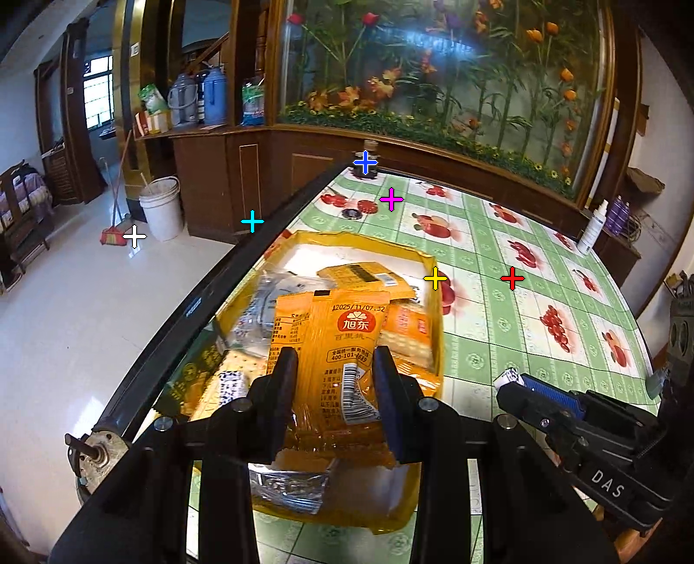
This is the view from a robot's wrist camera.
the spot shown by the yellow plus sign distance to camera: 285mm.
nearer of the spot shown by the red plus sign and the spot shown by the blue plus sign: The spot shown by the red plus sign.
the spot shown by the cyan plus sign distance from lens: 1566mm.
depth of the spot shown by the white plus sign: 1635mm.
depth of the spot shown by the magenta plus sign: 532mm.
